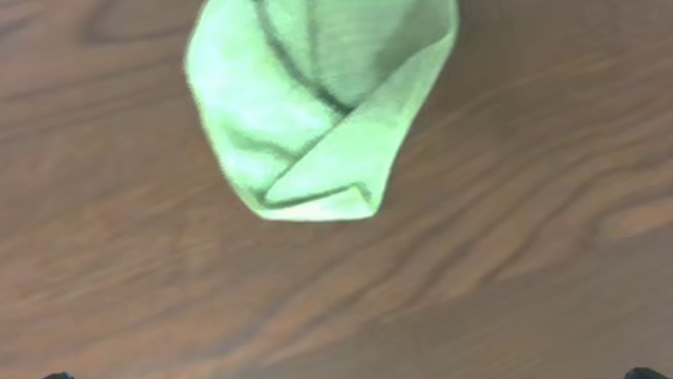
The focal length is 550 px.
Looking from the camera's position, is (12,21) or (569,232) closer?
(569,232)

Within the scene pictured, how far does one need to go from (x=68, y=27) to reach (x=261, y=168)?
18.2 centimetres

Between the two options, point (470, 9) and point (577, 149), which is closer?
point (577, 149)

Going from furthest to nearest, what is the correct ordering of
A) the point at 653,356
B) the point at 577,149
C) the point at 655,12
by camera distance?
the point at 655,12 → the point at 577,149 → the point at 653,356

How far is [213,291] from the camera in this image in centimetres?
34.3

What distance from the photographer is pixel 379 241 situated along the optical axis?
347 mm

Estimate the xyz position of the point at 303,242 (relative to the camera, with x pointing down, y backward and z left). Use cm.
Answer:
(3.4, -34.9, 2.1)

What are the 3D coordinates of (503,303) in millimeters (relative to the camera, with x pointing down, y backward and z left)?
(70, -334, -103)

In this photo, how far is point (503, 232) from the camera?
1.133ft

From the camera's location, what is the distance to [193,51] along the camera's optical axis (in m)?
0.367

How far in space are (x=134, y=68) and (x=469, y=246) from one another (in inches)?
10.14

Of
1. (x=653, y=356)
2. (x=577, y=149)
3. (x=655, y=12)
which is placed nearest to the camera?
(x=653, y=356)

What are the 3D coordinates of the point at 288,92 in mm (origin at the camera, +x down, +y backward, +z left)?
(-58, -336, 29)

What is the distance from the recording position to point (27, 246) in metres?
0.355

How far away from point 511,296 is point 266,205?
162 millimetres

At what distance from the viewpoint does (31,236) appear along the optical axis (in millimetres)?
357

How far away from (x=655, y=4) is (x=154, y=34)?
0.350 metres

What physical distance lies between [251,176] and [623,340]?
0.249m

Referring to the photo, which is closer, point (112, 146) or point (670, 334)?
point (670, 334)

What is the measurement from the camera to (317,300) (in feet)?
1.114

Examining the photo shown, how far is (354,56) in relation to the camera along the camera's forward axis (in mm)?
351

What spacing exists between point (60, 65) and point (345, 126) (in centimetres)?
21.3

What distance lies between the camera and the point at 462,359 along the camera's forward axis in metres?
0.327
